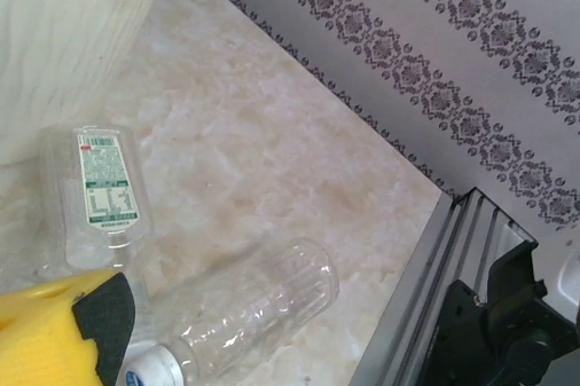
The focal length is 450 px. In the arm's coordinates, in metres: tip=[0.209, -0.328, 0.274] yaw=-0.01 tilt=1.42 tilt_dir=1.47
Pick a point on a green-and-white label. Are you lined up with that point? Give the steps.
Green-and-white label: pixel (108, 180)
Where the gripper would land if lowered vertically: below the picture
Error right in the picture ≈ -0.073 m
Error up in the picture ≈ 0.169 m
Picture right, in the arm's axes = (cos(yaw), sin(yaw)) = (cos(-0.01), sin(-0.01)) = (1.000, -0.010)
Picture up, in the arm's axes = (-sin(yaw), cos(yaw)) = (0.010, 1.000)
Move = error right × picture right + error up × picture up = -0.073 × (1.000, -0.010) + 0.169 × (0.010, 1.000) = (-0.071, 0.170) m
Target = tip + move = (0.209, -0.328) + (-0.071, 0.170) = (0.138, -0.158) m
Distance to move = √((-0.071)² + 0.170²) = 0.184 m
Lined up (within 0.02 m)? 0.184 ≥ 0.02, so no
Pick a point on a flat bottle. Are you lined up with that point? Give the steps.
Flat bottle: pixel (96, 249)
Where the gripper would land if lowered vertically: below the picture
Error right in the picture ≈ -0.058 m
Error up in the picture ≈ 0.128 m
Picture right, in the arm's axes = (cos(yaw), sin(yaw)) = (cos(-0.01), sin(-0.01)) = (1.000, -0.010)
Picture up, in the arm's axes = (-sin(yaw), cos(yaw)) = (0.010, 1.000)
Move = error right × picture right + error up × picture up = -0.058 × (1.000, -0.010) + 0.128 × (0.010, 1.000) = (-0.057, 0.129) m
Target = tip + move = (0.209, -0.328) + (-0.057, 0.129) = (0.152, -0.199) m
Distance to move = √((-0.057)² + 0.129²) = 0.141 m
Lined up (within 0.02 m)? 0.141 ≥ 0.02, so no
